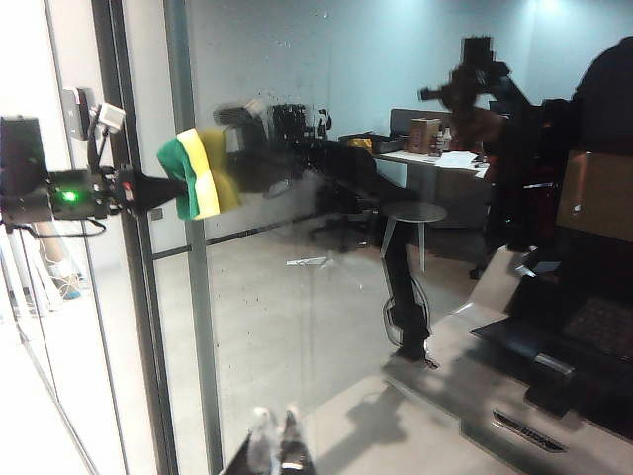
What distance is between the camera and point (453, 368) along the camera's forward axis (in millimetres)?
1096

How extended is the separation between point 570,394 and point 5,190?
109.6 centimetres

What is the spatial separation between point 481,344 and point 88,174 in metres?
1.023

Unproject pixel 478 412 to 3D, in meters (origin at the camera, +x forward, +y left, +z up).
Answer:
(0.964, -0.333, -0.375)

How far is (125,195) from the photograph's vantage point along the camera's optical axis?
0.514m

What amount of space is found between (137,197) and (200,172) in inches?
3.76

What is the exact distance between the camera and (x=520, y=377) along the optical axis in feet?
3.491

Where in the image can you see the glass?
(316, 298)

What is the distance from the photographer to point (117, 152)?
699 millimetres

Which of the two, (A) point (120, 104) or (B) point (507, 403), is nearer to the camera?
(A) point (120, 104)

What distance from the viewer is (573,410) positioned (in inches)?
38.05

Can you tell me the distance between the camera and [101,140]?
51.6cm

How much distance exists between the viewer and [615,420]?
93.8 centimetres

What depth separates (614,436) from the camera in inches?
35.18

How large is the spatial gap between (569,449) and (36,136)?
1010 millimetres

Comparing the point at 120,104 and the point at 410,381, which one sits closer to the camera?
the point at 120,104

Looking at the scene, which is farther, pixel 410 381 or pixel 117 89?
pixel 410 381

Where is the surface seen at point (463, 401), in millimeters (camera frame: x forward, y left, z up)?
(994, -310, -363)

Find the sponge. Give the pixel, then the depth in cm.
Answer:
(200, 173), 59.5 cm
